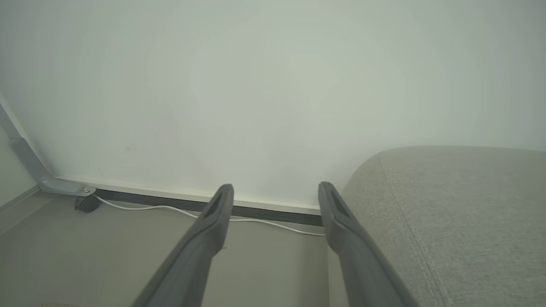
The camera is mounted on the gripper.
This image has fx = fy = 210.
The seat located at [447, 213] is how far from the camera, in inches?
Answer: Roughly 7.1 in
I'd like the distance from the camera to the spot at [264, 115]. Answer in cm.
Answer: Roughly 48.0 cm
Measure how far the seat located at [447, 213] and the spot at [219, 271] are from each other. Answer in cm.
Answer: Roughly 48.3 cm
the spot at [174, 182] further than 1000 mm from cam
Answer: No
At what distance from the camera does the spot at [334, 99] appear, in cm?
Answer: Roughly 43.5 cm
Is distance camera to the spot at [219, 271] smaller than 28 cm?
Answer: No
